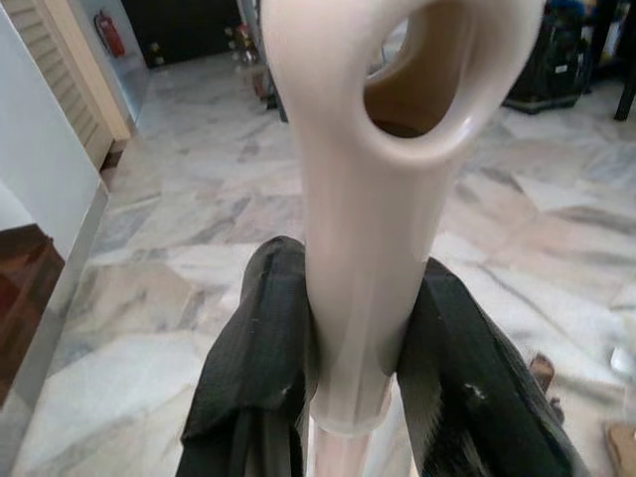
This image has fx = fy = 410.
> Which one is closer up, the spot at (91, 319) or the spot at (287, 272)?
spot at (287, 272)
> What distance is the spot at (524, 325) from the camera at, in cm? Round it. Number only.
95
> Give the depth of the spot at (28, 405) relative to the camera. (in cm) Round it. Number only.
97
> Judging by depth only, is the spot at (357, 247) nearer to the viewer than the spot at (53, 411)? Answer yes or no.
yes
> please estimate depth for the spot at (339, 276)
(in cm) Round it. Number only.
6
